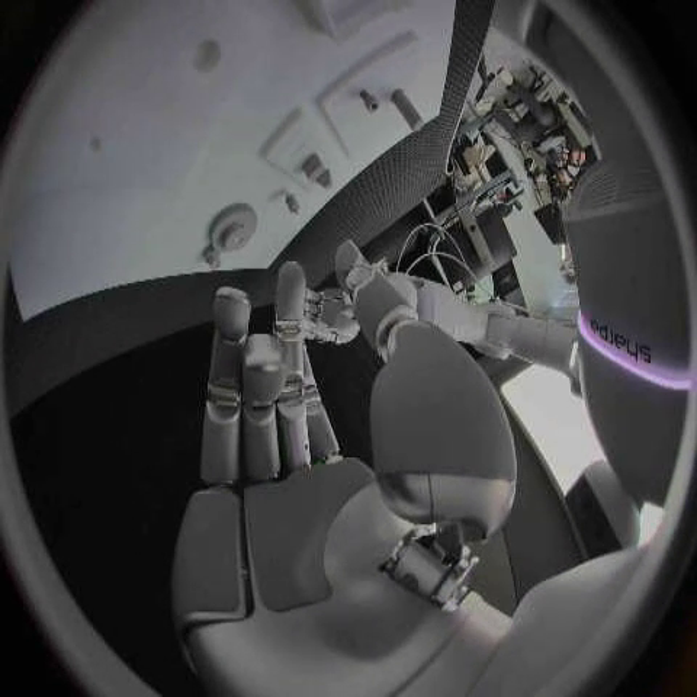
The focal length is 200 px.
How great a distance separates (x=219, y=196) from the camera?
0.503ft

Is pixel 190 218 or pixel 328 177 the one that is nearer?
pixel 190 218

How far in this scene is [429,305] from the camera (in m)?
0.384

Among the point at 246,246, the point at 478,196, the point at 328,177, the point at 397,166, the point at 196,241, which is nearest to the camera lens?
the point at 196,241

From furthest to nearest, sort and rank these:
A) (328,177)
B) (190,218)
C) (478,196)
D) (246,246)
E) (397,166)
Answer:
(478,196), (397,166), (246,246), (328,177), (190,218)

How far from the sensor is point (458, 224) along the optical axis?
3.646 ft

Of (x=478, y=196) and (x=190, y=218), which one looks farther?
(x=478, y=196)

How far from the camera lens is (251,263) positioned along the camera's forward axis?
31.8 cm

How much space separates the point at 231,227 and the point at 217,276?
11.5cm

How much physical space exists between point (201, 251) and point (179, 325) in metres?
0.175

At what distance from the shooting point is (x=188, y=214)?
13.9 centimetres

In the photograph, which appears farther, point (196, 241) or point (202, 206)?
point (196, 241)

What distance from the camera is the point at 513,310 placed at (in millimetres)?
390

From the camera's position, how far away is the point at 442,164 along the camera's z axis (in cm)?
39.5

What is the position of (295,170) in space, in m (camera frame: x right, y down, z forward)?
(-0.057, -0.168, 0.191)

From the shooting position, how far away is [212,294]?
305mm

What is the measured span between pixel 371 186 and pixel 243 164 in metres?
0.278

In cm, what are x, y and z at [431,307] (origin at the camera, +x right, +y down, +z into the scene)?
(18.5, -6.9, 38.4)

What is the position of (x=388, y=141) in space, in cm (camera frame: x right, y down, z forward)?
(6.7, -24.8, 22.8)

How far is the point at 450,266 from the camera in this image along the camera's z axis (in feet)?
3.832

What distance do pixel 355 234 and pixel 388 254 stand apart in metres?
1.054

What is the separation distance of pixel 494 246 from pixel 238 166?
1.483 metres

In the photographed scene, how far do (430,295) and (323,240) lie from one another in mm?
273
